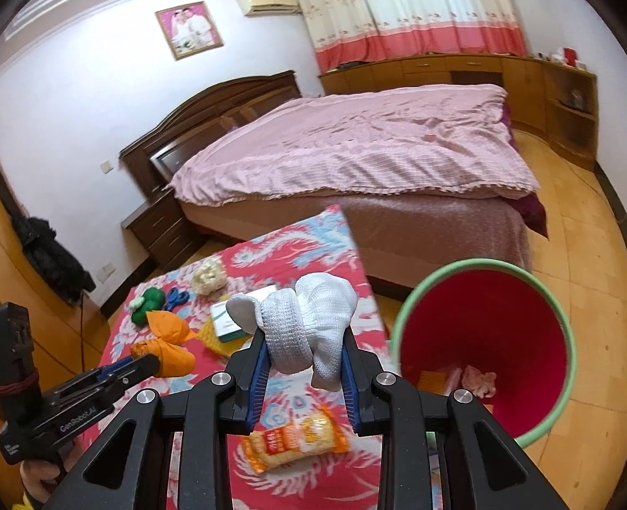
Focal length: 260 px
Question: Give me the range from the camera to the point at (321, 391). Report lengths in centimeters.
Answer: Somewhere near 22.9 cm.

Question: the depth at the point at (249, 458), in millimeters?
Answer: 183 mm, roughly.

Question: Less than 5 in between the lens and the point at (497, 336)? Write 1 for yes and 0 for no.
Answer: 0

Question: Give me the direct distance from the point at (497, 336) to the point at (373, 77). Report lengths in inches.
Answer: roughly 120.7 in

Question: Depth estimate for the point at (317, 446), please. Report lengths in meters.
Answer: Estimated at 0.170 m.

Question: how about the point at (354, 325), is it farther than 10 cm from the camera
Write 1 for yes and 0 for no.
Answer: 1

